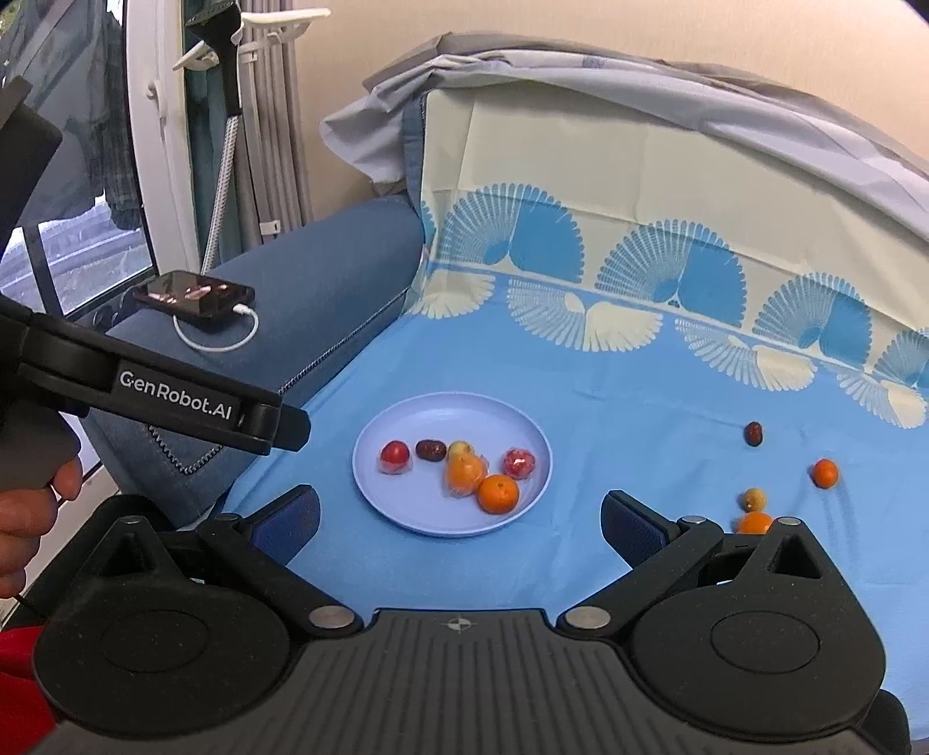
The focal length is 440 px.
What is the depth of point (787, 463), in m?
0.419
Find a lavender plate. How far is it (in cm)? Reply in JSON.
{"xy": [406, 415], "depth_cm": 49.1}
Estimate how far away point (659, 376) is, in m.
0.572
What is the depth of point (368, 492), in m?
0.394
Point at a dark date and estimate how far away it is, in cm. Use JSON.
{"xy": [753, 432], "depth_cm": 45.1}
